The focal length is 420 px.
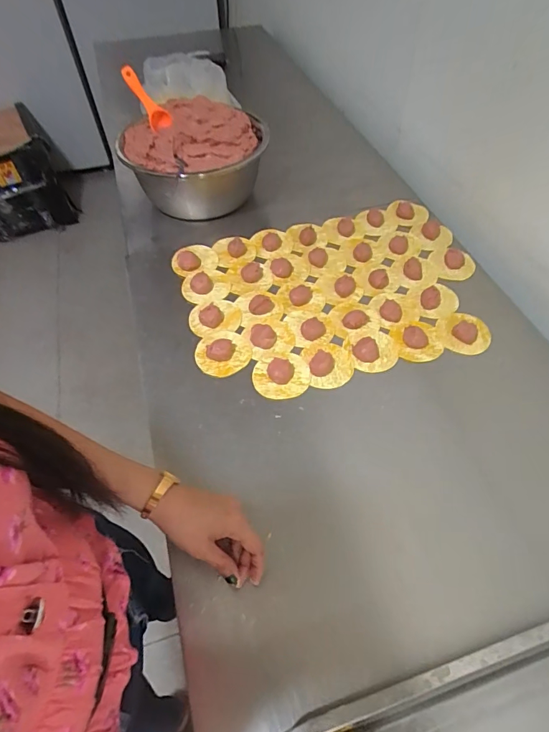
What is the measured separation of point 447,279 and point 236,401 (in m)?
0.429

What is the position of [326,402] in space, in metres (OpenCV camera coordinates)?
(0.074, 0.052, 0.598)

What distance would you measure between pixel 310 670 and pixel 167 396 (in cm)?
37.1

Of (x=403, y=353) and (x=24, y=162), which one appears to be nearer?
(x=403, y=353)

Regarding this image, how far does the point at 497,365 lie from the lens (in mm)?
620

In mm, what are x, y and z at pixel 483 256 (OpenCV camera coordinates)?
(410, -216, 832)

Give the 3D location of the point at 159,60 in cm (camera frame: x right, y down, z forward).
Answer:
(-26.9, -71.2, 101.1)

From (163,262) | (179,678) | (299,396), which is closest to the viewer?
(299,396)

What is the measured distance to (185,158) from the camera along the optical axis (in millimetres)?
797

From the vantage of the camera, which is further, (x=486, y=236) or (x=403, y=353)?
(x=486, y=236)

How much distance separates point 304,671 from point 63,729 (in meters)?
0.235

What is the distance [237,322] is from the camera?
68.8cm

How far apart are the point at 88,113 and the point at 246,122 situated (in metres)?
1.952

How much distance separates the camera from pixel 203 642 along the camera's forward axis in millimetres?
425

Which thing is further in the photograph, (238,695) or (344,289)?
(344,289)

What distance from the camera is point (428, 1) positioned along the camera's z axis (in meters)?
0.550

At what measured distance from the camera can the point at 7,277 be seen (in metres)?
2.138

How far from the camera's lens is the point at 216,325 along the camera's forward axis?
68.4 cm

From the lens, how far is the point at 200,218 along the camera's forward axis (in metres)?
0.867

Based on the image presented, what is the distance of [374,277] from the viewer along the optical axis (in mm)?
726

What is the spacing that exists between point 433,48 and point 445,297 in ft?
1.354

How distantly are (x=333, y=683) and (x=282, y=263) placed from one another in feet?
2.011

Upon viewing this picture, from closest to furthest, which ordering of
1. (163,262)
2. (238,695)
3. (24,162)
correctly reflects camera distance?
(238,695), (163,262), (24,162)
